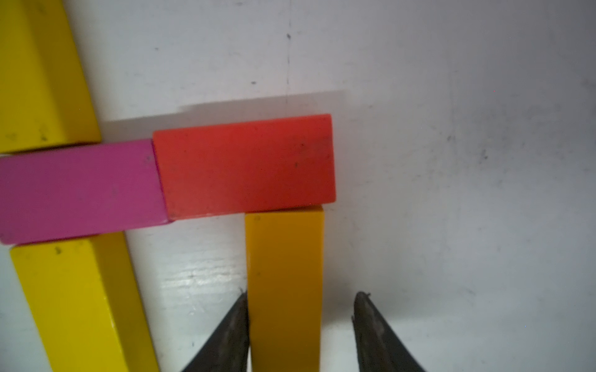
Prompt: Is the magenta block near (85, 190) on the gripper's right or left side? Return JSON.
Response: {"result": "left"}

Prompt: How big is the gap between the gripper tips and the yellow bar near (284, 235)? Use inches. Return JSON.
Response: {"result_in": 1.7}

